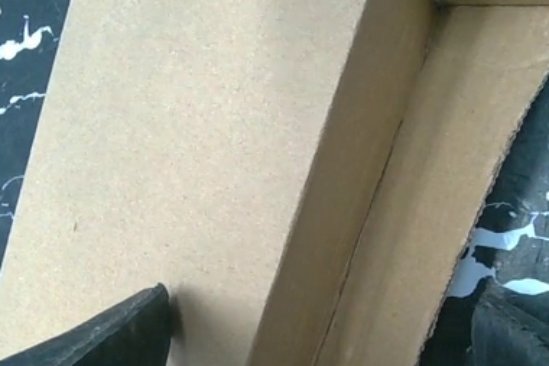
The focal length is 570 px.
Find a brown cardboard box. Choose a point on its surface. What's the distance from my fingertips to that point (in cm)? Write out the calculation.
Where the fingertips would meet: pixel (319, 308), depth ≈ 14.9 cm
Brown cardboard box: pixel (294, 88), depth ≈ 13.5 cm
Forward = object depth - fingertip depth = 13.5 - 14.9 = -1.4 cm
Right of the fingertips ≈ -0.6 cm
Down from the fingertips ≈ -5.4 cm
Total distance = √(forward² + right² + down²) = √((-1.4)² + (-0.6)² + (-5.4)²) = 5.6 cm
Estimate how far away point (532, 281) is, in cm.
16.1
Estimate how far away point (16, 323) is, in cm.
17.2
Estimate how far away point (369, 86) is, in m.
0.142
